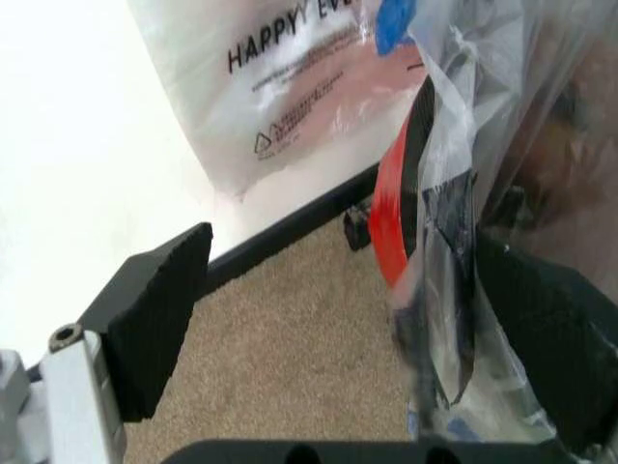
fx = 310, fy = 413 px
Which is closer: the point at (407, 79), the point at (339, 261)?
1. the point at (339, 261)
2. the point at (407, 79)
2.
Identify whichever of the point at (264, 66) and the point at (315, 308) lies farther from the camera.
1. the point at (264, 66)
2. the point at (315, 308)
2.
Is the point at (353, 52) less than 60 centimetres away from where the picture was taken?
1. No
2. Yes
2.
